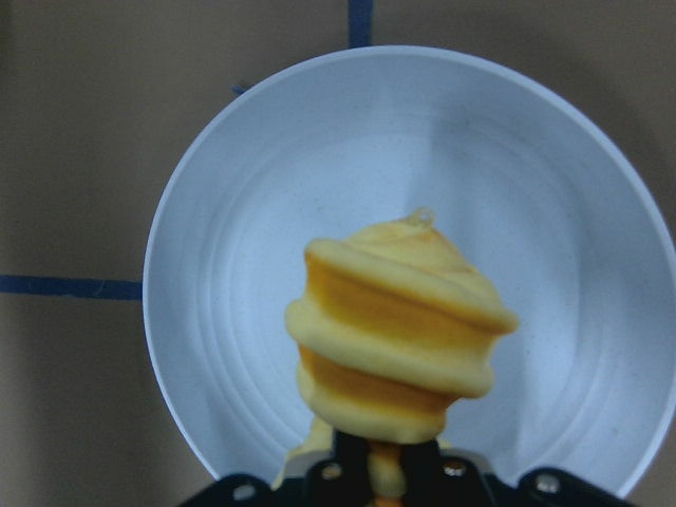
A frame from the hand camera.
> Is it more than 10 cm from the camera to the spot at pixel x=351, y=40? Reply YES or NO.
YES
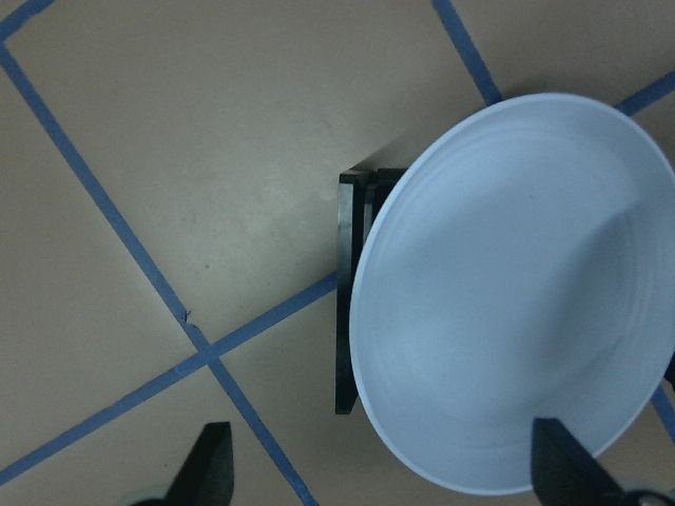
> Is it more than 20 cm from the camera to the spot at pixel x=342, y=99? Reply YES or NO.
YES
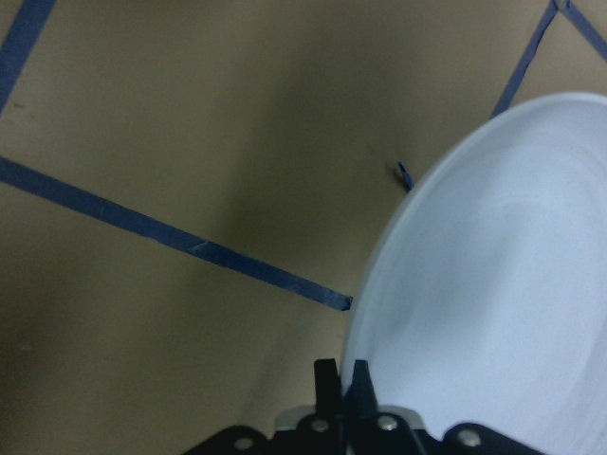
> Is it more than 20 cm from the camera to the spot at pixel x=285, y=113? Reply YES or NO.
YES
